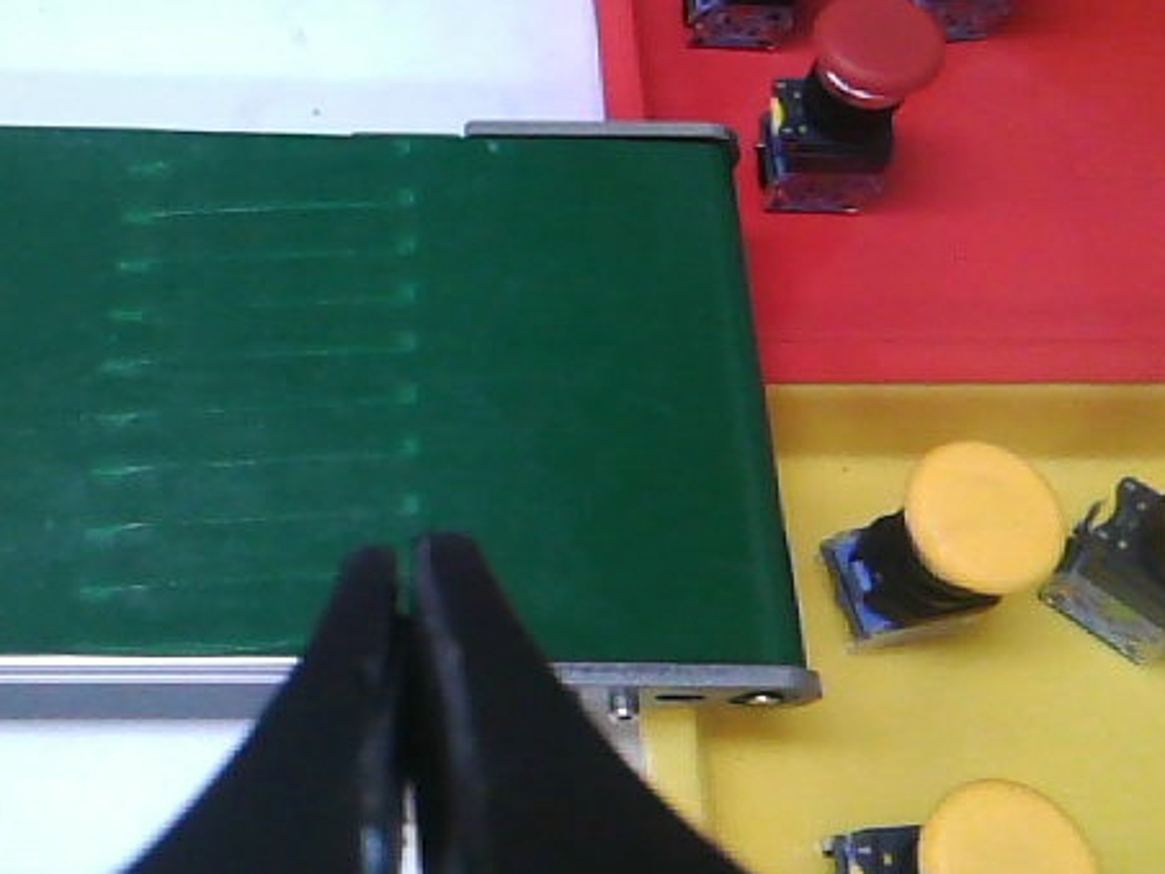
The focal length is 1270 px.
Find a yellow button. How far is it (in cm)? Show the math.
Pixel: (1009, 867)
Opposite edges: (918, 862), (1094, 862)
Apparent size = 1094 - 918 = 176 px
Physical size ~ 3.7 cm
Depth = focal length * physical size / apparent size = 1270 * 3.7 / 176 = 26.7 cm
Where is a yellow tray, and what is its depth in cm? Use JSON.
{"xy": [1024, 699], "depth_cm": 36.0}
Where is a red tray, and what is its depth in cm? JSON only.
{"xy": [1047, 241], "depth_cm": 43.1}
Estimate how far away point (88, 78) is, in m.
0.454
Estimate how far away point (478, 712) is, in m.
0.083
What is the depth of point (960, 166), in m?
0.445
